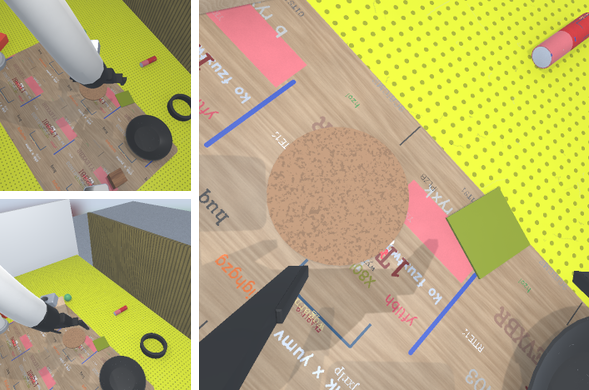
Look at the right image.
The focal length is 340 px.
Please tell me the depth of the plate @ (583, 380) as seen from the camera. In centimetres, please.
25.9
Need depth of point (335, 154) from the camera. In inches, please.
9.5
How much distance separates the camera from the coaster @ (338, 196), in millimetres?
237
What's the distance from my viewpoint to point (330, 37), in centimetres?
26.0
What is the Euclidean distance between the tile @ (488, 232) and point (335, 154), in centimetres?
13.1
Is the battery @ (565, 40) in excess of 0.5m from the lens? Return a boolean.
False
